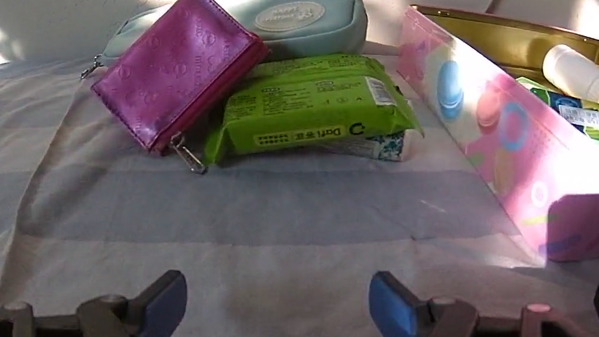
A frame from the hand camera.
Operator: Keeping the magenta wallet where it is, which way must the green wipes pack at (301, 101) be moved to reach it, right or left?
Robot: Left.
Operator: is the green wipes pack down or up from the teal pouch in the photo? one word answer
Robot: Down.
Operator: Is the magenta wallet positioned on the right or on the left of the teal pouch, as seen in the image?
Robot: Left.
